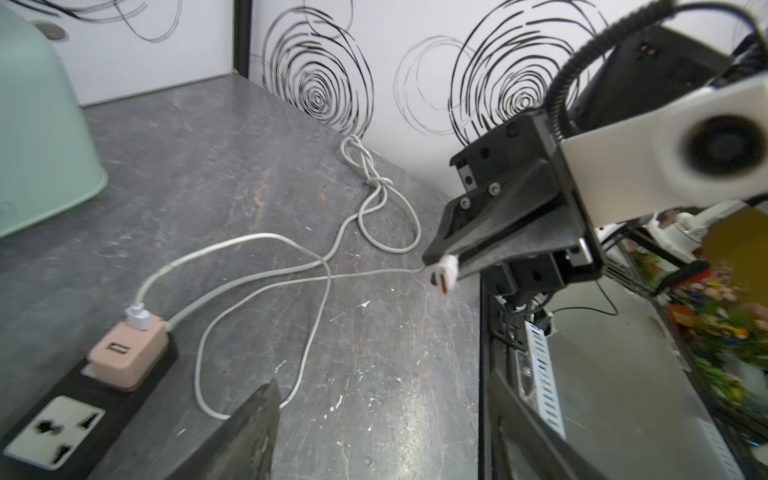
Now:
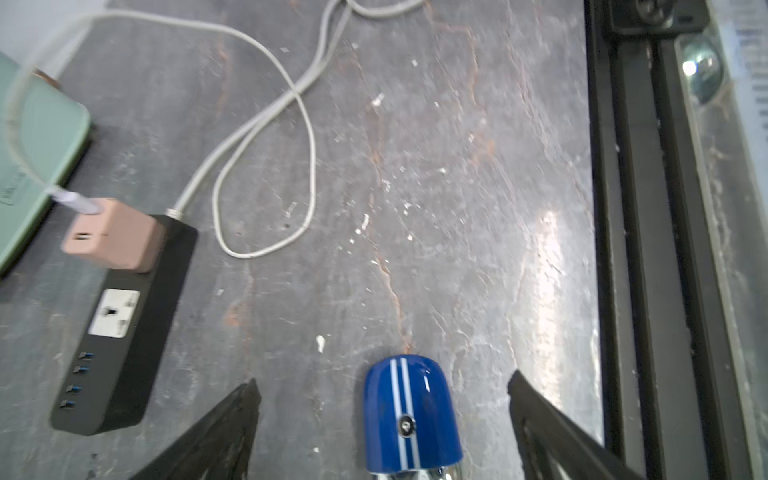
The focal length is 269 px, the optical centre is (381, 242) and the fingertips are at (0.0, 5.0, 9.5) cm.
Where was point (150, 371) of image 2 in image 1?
out of view
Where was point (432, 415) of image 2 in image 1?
out of view
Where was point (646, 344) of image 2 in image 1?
out of view
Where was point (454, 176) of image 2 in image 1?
[405, 387]
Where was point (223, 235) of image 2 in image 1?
[202, 365]
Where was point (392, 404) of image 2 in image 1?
out of view
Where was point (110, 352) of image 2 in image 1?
out of view
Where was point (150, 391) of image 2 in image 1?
out of view
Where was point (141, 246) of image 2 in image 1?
[147, 365]
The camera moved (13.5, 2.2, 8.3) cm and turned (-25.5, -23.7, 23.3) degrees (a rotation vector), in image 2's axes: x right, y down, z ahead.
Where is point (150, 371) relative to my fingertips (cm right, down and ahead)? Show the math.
Match in image 1: out of view, so can't triangulate
Estimated depth ≈ 21.9 cm
Right of the camera ≈ -18.9 cm
Down from the camera ≈ 9.8 cm
Offset = (right, down, depth) - fingertips = (-18.9, 9.8, 21.9) - (0.0, 5.0, 9.5) = (-18.9, 4.8, 12.4) cm
Between the fingers? no
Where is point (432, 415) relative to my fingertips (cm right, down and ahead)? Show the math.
Match in image 1: out of view, so can't triangulate
Estimated depth ≈ 15.3 cm
Right of the camera ≈ 2.9 cm
Down from the camera ≈ 9.2 cm
Offset = (right, down, depth) - fingertips = (2.9, 9.2, 15.3) - (0.0, 5.0, 9.5) = (2.9, 4.2, 5.8) cm
Between the fingers? no
